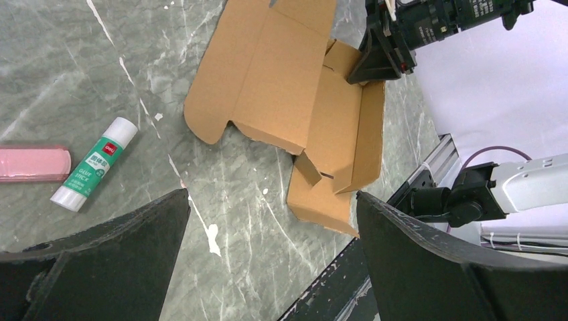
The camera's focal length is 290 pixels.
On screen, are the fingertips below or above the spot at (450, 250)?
above
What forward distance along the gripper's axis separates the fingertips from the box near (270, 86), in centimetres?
21.0
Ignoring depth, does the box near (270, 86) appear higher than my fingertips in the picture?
yes
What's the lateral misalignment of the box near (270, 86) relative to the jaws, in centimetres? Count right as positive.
-1.1
